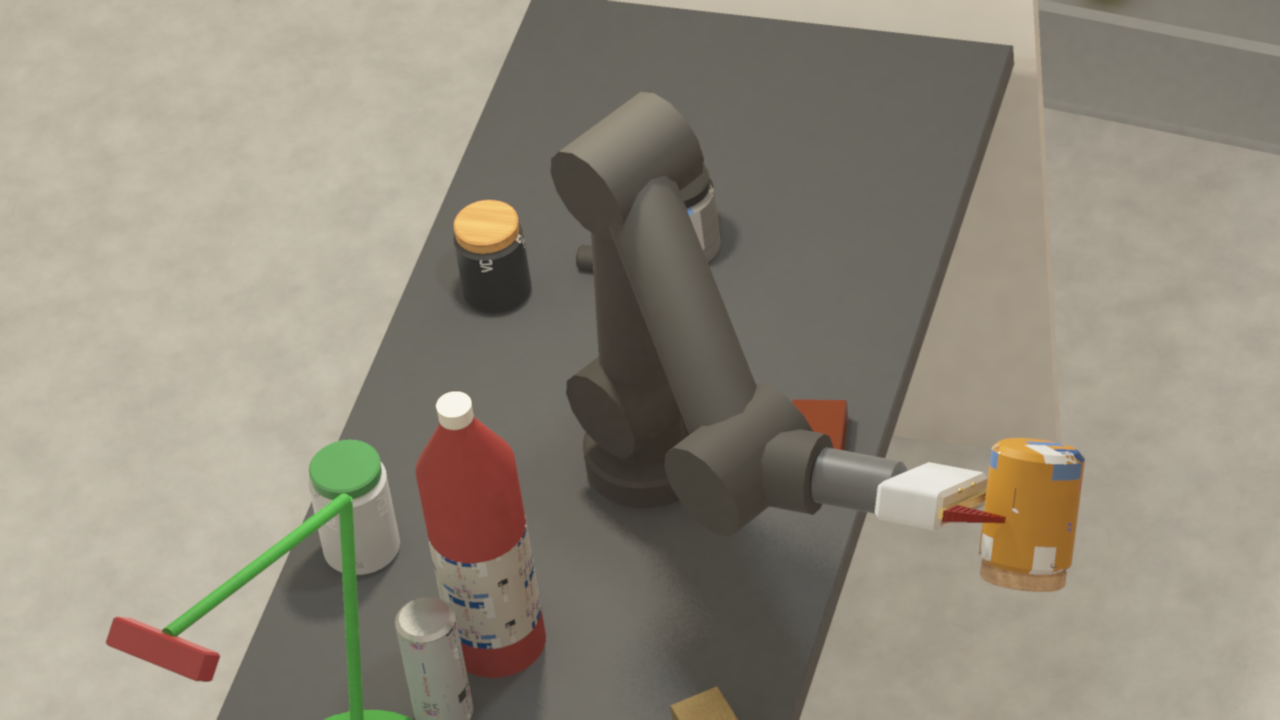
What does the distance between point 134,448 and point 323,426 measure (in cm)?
22.1

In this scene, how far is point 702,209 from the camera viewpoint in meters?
4.440

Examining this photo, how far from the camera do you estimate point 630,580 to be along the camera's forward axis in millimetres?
4217

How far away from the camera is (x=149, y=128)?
5.723 m

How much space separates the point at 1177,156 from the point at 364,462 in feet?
5.311

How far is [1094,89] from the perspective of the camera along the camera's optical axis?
5574mm

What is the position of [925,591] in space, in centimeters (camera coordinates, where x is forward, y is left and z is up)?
(506.0, -31.4, -25.4)

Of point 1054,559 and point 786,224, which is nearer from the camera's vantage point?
point 1054,559

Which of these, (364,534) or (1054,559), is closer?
(1054,559)

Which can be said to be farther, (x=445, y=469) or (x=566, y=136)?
(x=566, y=136)

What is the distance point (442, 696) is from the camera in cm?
406.9

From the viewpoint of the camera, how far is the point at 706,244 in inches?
176.09

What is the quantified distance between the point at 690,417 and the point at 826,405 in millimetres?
400

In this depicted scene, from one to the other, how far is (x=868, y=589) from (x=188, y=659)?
153.1 cm

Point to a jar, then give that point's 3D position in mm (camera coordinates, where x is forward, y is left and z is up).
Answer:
(491, 257), at (4418, 142, 98)

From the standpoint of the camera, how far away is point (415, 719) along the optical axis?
4.118m

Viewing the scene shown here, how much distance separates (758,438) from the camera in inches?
153.63

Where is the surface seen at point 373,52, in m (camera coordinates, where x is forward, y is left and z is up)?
(5.780, 0.334, 0.386)
